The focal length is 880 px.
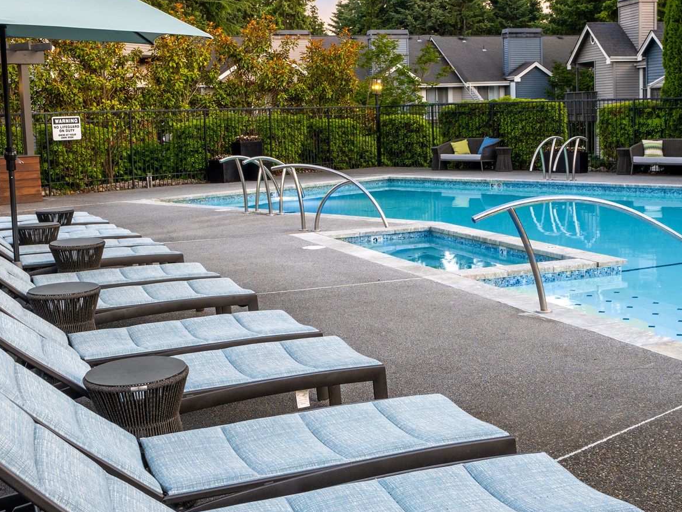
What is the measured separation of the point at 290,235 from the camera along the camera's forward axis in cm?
1011

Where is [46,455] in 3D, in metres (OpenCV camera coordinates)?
(-0.69, 0.47, 2.16)

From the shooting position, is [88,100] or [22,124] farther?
[88,100]

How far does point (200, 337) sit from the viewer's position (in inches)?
167

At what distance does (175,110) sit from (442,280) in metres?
13.0

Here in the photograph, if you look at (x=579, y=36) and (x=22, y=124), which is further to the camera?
(x=579, y=36)

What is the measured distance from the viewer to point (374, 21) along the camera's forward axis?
190 feet

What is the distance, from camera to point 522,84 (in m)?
40.2

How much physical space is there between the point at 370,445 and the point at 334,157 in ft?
61.8

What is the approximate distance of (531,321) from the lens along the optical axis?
5.63 meters

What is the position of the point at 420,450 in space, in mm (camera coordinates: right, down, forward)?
(247, 598, 2705)

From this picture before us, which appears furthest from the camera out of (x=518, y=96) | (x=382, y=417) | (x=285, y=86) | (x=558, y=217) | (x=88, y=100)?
(x=518, y=96)

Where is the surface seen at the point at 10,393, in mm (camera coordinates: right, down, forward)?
(-915, 380, 2536)

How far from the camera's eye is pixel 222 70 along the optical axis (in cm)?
2514

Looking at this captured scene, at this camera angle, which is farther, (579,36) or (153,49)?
(579,36)

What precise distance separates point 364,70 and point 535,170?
24763 mm

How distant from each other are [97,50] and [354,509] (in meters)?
18.0

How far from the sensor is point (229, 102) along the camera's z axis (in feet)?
72.5

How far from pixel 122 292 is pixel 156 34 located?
7.99ft

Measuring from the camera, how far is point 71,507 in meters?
1.93

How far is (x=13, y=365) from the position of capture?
9.21 ft

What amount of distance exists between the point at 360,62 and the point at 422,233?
701 inches

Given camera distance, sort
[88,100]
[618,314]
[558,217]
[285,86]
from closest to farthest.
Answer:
[618,314] < [558,217] < [88,100] < [285,86]
